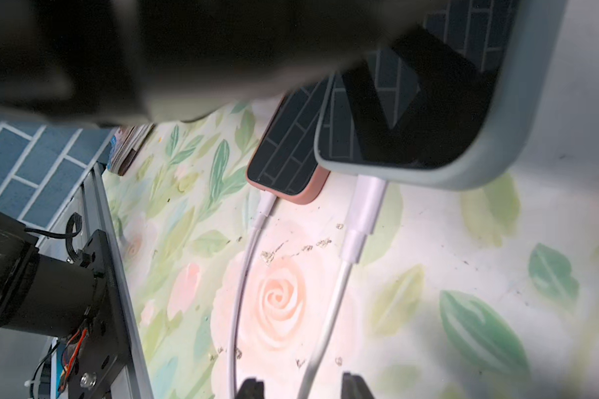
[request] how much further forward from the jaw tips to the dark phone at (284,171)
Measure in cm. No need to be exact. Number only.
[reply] 14
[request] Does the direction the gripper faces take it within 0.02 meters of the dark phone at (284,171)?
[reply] Yes.
